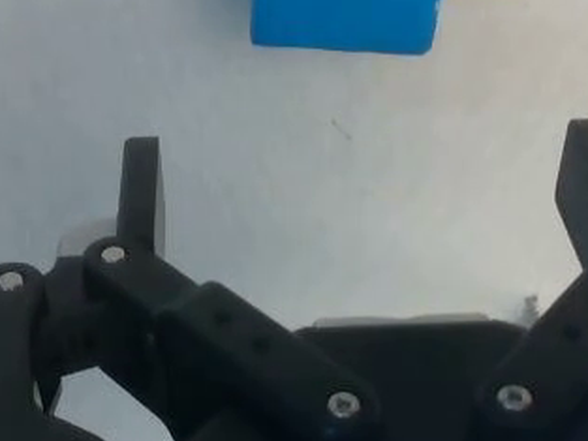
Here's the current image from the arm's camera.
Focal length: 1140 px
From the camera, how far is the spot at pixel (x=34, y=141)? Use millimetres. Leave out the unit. 397
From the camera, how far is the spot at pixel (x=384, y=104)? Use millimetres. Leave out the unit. 387
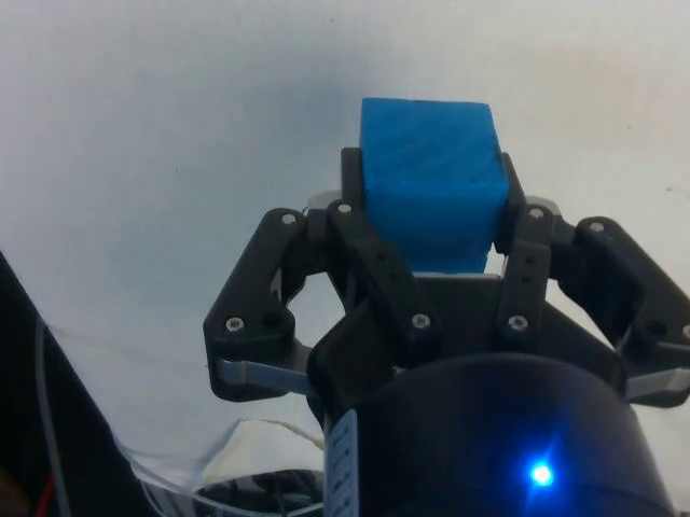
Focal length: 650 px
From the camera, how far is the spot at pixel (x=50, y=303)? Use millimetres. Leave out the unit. 517
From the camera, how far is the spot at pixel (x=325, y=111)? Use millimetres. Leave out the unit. 376
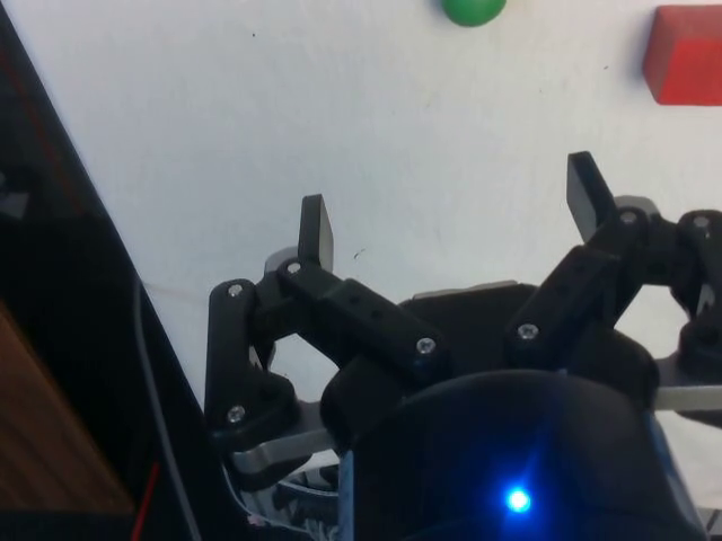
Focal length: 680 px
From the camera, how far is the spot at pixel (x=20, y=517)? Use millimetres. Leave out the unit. 1134
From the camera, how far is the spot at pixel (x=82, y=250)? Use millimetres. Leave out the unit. 1768
